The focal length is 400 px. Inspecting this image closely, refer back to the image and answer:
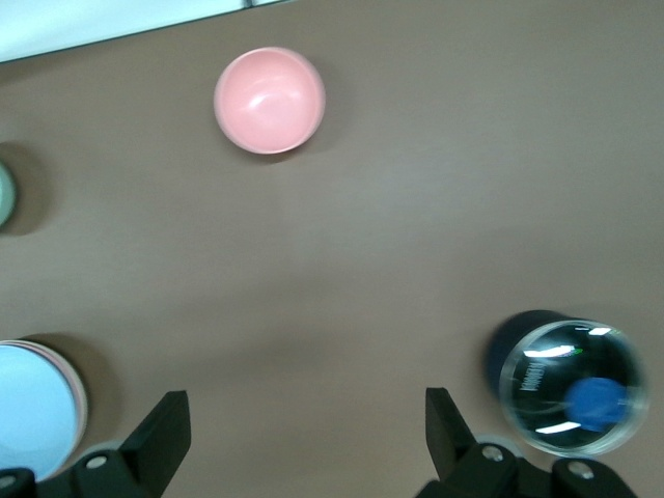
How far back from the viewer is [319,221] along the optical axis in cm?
59.2

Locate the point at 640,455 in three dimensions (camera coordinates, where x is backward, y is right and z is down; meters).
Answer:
(-0.599, 0.460, 0.309)

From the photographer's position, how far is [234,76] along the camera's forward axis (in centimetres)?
54.5

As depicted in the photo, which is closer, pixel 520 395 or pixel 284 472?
pixel 520 395

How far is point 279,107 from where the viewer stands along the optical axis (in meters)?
0.57

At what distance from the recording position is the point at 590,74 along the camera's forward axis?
0.57 metres

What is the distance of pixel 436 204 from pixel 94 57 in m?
0.55

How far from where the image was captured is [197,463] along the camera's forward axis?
2.009 feet

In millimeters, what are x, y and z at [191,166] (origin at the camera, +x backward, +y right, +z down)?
(-590, -211, -124)

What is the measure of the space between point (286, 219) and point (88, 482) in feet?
1.66

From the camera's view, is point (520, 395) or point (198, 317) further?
point (198, 317)

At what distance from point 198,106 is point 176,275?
25.2 cm

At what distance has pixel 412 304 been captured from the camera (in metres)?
0.59

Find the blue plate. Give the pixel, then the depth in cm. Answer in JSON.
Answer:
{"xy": [30, 410], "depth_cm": 57.2}

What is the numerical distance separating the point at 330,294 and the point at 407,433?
24.0 cm

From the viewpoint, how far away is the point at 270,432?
607 millimetres

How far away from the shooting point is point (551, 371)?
48.8cm
